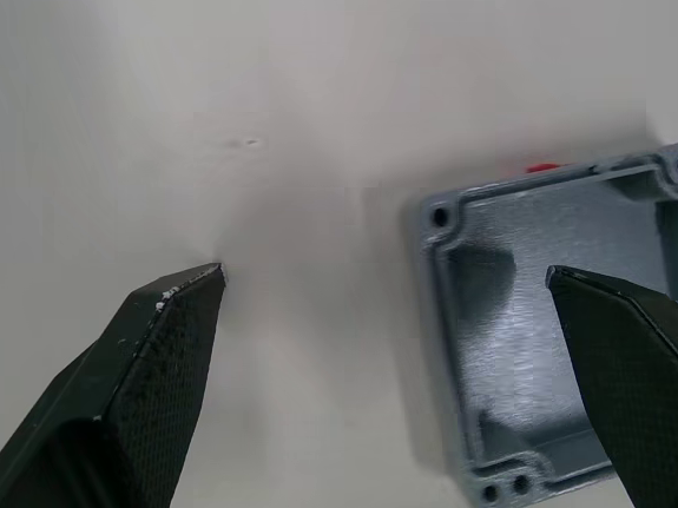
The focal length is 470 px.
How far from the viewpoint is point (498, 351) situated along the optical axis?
114 mm

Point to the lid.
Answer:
(545,315)

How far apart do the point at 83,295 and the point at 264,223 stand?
0.138 ft

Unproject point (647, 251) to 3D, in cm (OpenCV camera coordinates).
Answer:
(8.0, -0.1, 11.8)

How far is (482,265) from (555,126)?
4.1 cm

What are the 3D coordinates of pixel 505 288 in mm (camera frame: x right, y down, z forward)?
(40, 8, 112)

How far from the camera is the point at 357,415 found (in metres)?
0.11

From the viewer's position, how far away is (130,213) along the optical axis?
10.2 cm

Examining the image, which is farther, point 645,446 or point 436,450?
point 436,450

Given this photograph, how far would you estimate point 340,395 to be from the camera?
11.1cm

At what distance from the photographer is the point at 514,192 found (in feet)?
0.34

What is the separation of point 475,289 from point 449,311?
0.034 feet

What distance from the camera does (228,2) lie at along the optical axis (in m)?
0.10

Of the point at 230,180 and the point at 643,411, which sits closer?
the point at 643,411

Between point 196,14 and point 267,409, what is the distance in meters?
0.09

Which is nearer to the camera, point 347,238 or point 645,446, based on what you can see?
point 645,446

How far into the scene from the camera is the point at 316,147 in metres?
0.11

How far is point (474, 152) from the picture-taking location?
0.11 meters
